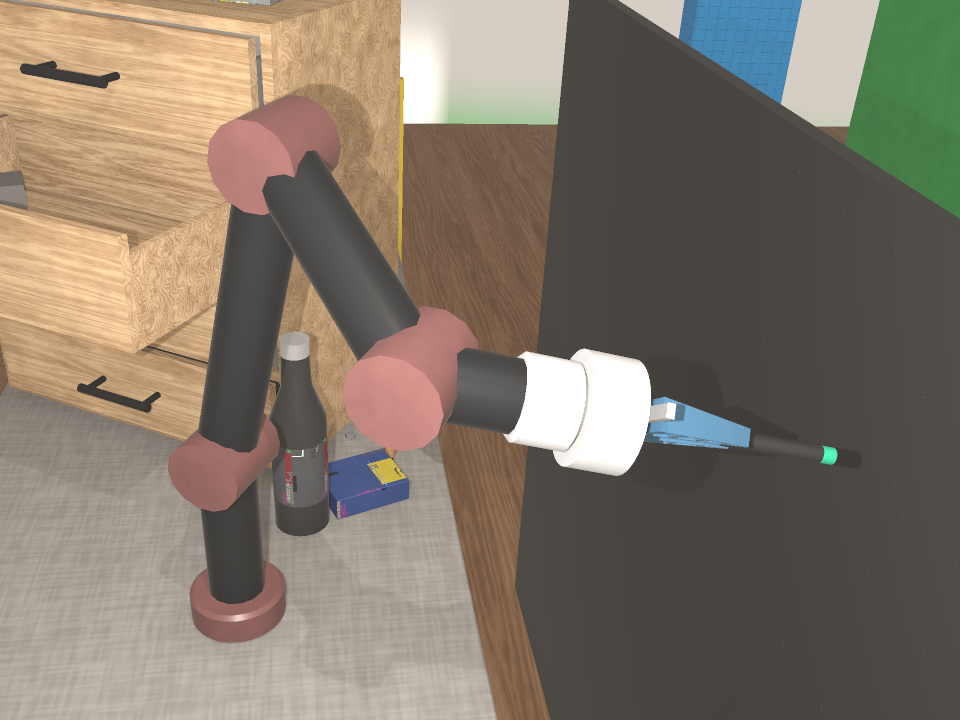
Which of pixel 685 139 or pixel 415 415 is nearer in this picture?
pixel 415 415

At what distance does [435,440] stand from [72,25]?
0.624m

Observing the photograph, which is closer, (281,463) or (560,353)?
(281,463)

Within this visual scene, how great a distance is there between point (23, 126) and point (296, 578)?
0.640 m

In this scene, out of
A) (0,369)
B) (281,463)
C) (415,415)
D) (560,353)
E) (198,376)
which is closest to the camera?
(415,415)

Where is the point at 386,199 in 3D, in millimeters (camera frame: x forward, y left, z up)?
(1222, 117, 202)

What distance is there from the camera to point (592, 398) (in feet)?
2.087

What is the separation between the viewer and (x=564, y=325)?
5.807ft

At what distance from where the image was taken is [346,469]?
1135 millimetres

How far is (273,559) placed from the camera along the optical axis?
1.035m

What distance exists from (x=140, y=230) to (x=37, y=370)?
0.280 m

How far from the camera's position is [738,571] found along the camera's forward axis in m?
1.054

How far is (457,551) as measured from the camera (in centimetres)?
106.2

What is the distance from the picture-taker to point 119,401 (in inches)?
45.52

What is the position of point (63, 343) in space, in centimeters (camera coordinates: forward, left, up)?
(120.3, 51.5, 2.0)

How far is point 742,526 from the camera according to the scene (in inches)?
40.94

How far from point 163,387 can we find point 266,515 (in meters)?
0.211
